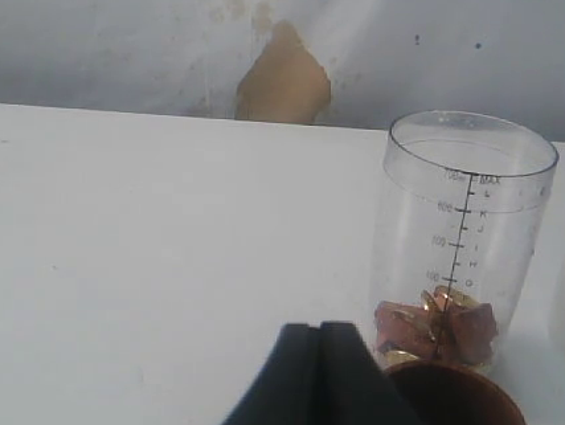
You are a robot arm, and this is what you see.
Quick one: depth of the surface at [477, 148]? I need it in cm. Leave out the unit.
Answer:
35.8
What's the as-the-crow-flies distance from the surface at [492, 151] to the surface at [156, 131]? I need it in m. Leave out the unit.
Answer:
0.429
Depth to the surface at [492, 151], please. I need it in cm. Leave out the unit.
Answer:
35.2
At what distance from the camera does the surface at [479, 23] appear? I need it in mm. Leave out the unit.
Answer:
715
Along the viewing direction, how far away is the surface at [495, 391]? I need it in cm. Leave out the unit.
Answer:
27.9
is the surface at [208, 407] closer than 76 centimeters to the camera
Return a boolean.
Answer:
true
